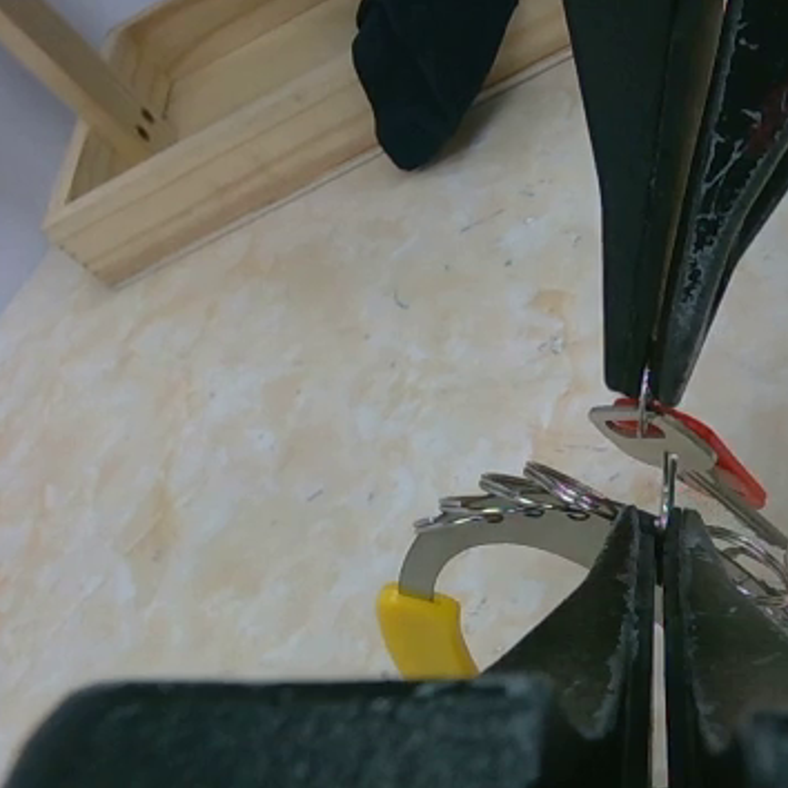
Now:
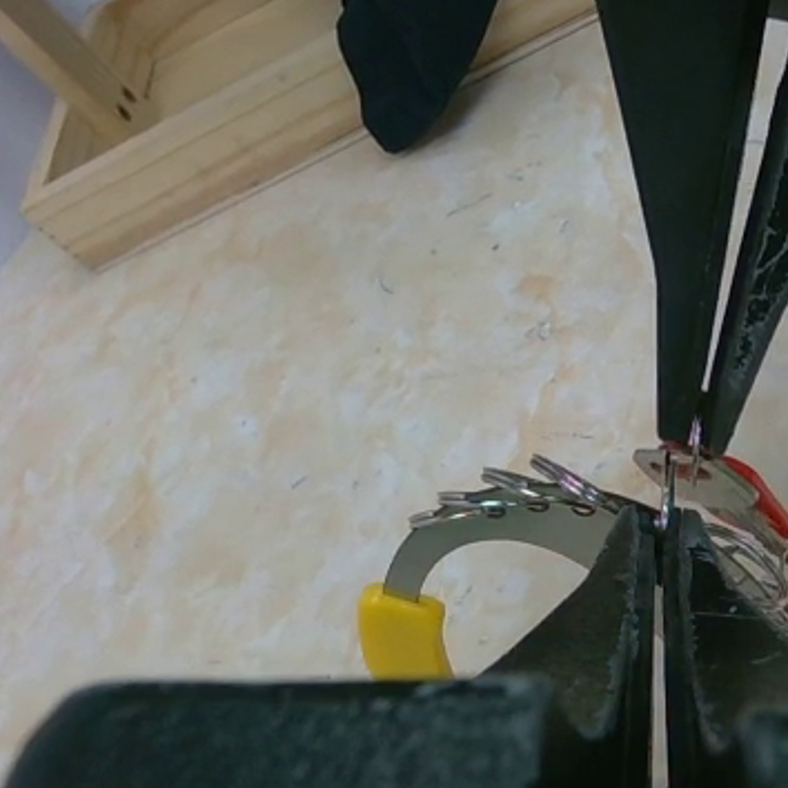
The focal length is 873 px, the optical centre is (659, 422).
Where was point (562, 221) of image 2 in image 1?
[573, 236]
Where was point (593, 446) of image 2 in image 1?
[606, 458]
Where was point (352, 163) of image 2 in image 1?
[366, 181]
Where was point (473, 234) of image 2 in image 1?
[486, 250]
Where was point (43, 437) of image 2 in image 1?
[63, 451]
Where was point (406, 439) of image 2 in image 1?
[421, 452]
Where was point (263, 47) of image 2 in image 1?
[279, 67]
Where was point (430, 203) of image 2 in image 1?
[444, 219]
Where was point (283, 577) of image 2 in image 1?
[300, 589]
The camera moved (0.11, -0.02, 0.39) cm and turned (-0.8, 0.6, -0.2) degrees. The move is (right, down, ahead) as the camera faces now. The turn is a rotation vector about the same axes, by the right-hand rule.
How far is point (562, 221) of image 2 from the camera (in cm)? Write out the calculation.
In image 1: (573, 236)
Lens distortion: small
Without the rotation = (573, 236) rotated by (0.8, -0.6, 0.2) degrees = (564, 223)
Parallax in x = 564 − 562 = 2 px, too small to triangulate
Estimated depth ≈ 38.6 cm
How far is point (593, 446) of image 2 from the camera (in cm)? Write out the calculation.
In image 1: (606, 458)
Lens distortion: small
Without the rotation = (606, 458) rotated by (0.8, -0.6, 0.2) degrees = (597, 446)
Parallax in x = 597 − 593 = 4 px, too small to triangulate
Estimated depth ≈ 31.4 cm
